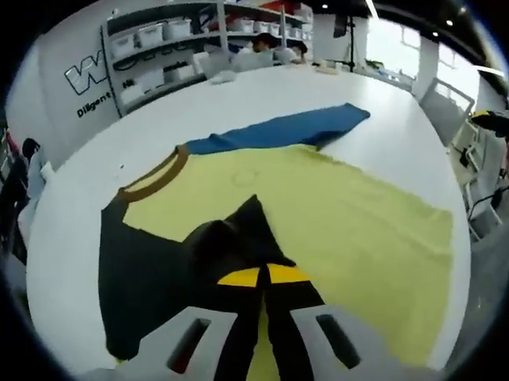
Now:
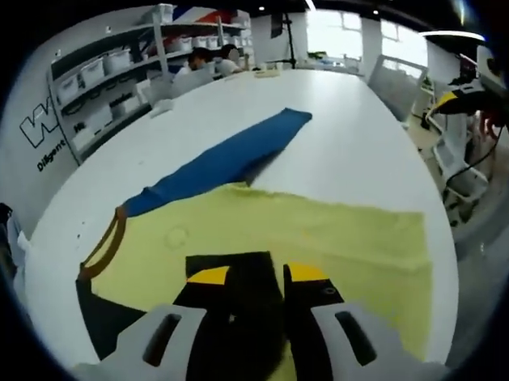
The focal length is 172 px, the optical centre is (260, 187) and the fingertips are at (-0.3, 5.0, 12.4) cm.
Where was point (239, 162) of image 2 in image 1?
[309, 132]
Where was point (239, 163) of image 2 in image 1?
[308, 133]
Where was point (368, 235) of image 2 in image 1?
[410, 215]
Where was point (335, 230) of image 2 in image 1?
[385, 202]
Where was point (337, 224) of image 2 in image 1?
[387, 199]
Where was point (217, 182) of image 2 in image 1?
[289, 141]
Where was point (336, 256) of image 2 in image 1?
[385, 222]
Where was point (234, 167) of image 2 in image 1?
[305, 134]
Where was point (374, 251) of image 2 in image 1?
[412, 230]
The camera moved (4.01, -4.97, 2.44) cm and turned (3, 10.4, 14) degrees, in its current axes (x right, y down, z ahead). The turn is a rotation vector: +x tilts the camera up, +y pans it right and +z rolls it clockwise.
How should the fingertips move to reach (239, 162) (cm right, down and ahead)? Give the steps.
In image 1: (309, 132)
Lens distortion: too large to triangulate
Depth ≈ 25.7 cm
Right of the camera = (x - centre x) × depth / focal length = (239 - 260) × 25.7 / 172 = -3.1 cm
Down from the camera = (y - centre y) × depth / focal length = (162 - 187) × 25.7 / 172 = -3.7 cm
From the fingertips = (right, down, depth) - fingertips = (-3.1, -3.7, 25.7) - (-0.3, 5.0, 12.4) = (-2.8, -8.7, 13.3) cm
If I closed now, would that point be between the fingertips? no
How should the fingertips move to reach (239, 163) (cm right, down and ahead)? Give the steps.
In image 1: (308, 133)
Lens distortion: too large to triangulate
Depth ≈ 25.2 cm
Right of the camera ≈ -3.2 cm
Down from the camera ≈ -3.4 cm
From the fingertips = (right, down, depth) - fingertips = (-3.2, -3.4, 25.2) - (-0.3, 5.0, 12.4) = (-2.9, -8.4, 12.8) cm
If I closed now, would that point be between the fingertips? no
